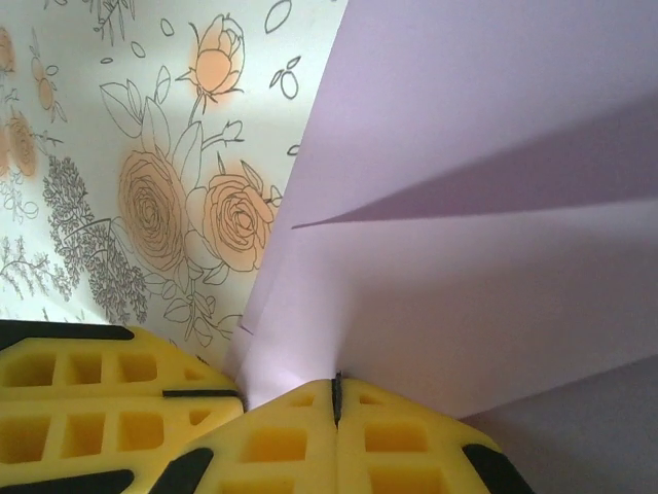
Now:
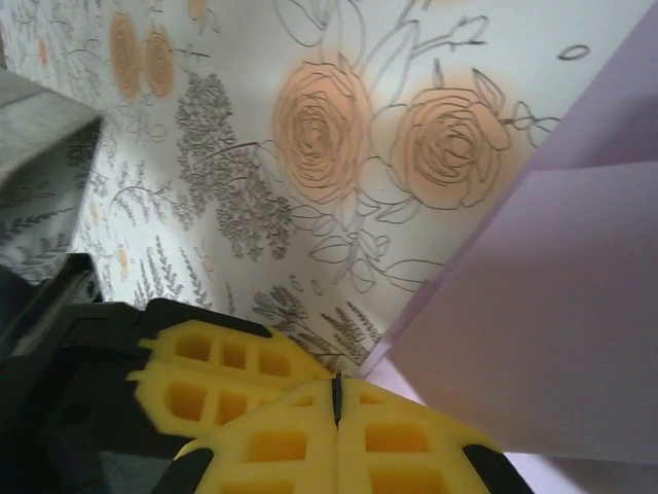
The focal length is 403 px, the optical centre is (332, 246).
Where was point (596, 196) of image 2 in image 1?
[329, 256]
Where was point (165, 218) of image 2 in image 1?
[47, 290]
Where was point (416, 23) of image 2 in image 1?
[200, 123]
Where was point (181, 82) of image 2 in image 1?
[43, 164]
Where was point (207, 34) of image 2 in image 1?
[57, 122]
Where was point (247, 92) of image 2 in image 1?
[95, 174]
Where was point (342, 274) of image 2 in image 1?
[189, 331]
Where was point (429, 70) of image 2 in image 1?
[214, 160]
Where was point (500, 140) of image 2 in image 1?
[267, 215]
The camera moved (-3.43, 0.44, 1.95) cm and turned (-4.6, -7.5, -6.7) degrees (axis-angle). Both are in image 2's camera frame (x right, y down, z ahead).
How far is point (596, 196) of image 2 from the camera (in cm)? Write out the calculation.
Match in image 1: (329, 256)
Lens distortion: small
Corrected for the turn = (329, 256) rotated by (4.6, 7.5, 6.7) degrees = (383, 226)
Disparity in x = 383 - 596 = -213 px
Pixels from centre = 383 - 332 = 51 px
Depth = (focal length * move right - pixels from centre * move ahead) / disparity = (403 * (-3.43) - 51 * 1.95) / (-213) = (-1382.29 - 99.45) / (-213) = -1481.74 / (-213) = 7.0 cm
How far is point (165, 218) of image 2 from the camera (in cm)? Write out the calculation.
Match in image 1: (47, 290)
Lens distortion: small
Corrected for the turn = (47, 290) rotated by (4.6, 7.5, 6.7) degrees = (119, 227)
Disparity in x = 119 - 165 = -46 px
Pixels from centre = 119 - 332 = -213 px
Depth = (focal length * move right - pixels from centre * move ahead) / disparity = (403 * (-3.43) - (-213) * 1.95) / (-46) = (-1382.29 - (-415.35)) / (-46) = -966.94 / (-46) = 21.0 cm
